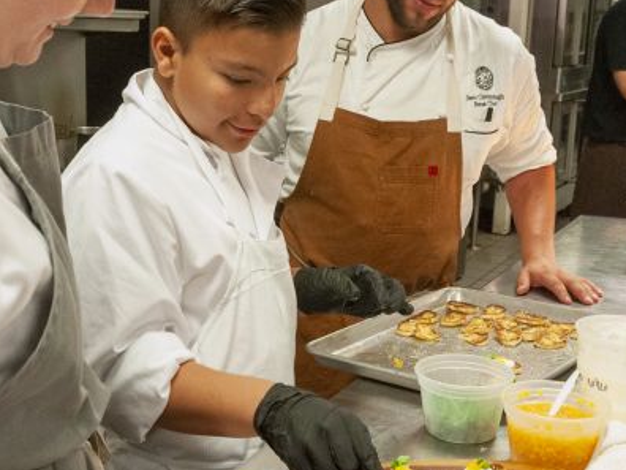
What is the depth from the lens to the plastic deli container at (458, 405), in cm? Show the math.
Opposite edges: (415, 379), (514, 379)
Actual size across the view ≈ 15.2 cm
Size in the image = 514 - 415 = 99 px
Focal length ≈ 910 px
Distance = focal length · actual size / size in the image = 910 · 15.2 / 99 = 139.7 cm
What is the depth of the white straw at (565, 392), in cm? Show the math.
Opposite edges: (578, 370), (550, 416)
Actual size across the view ≈ 7.6 cm
Size in the image = √((578 - 550)² + (416 - 370)²) = 54 px
Distance = focal length · actual size / size in the image = 910 · 7.6 / 54 = 128.1 cm
